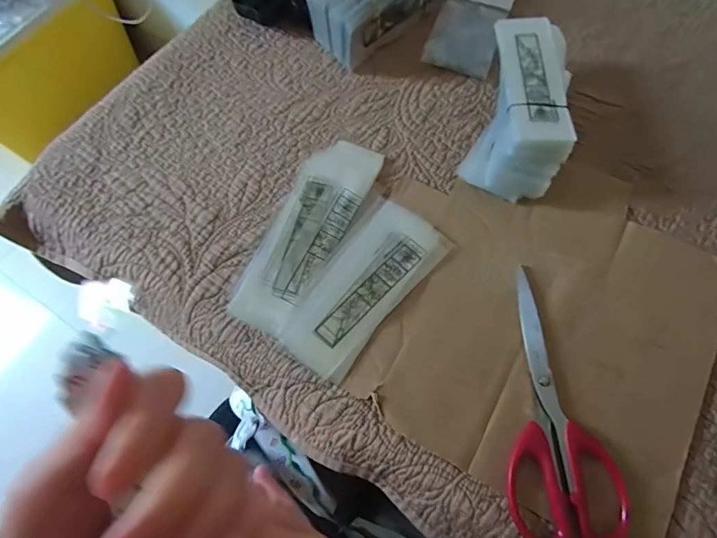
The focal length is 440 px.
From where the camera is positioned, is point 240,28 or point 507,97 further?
point 240,28

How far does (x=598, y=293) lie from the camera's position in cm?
35.3

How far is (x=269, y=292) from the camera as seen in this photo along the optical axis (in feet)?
1.17

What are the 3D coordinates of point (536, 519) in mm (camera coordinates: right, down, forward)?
(122, 172, 292)

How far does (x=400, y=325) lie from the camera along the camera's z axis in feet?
1.14

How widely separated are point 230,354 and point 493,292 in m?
0.22

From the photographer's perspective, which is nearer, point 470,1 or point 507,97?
point 507,97

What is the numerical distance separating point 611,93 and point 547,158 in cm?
15.0

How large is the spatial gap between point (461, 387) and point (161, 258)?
271 millimetres

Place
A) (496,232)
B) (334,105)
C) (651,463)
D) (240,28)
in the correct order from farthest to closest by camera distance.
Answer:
(240,28) → (334,105) → (496,232) → (651,463)

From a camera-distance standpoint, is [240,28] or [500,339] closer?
[500,339]

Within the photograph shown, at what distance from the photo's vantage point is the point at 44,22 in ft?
3.72

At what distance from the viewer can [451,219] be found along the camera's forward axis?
388mm

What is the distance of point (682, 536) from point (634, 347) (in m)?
0.13

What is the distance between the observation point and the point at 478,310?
1.153 feet

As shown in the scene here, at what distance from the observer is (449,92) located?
450 millimetres

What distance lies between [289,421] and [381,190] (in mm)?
214

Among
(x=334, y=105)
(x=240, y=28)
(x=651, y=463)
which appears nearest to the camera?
(x=651, y=463)

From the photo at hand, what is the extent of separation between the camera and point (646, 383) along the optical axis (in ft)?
1.06

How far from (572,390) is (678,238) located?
0.17 m

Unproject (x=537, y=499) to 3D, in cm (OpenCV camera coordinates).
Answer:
(12.5, 16.2, 29.8)

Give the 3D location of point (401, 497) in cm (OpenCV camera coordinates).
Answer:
(3.3, 17.5, 32.9)

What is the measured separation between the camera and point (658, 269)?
0.36 m
